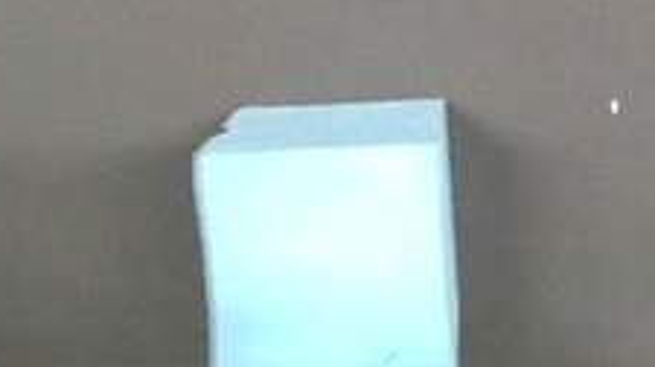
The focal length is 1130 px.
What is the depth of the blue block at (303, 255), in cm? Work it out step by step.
Actual size ≈ 5.8 cm
Endpoints: (205, 261), (455, 248)
Size in pixels = sqrt((455 - 205)^2 + (261 - 248)^2) = 250 px
Distance from the camera = focal length * actual size / size in pixels = 1130 * 5.8 / 250 = 26.2 cm
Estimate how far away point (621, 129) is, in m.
0.315
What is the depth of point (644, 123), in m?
0.315
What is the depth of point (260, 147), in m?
0.263
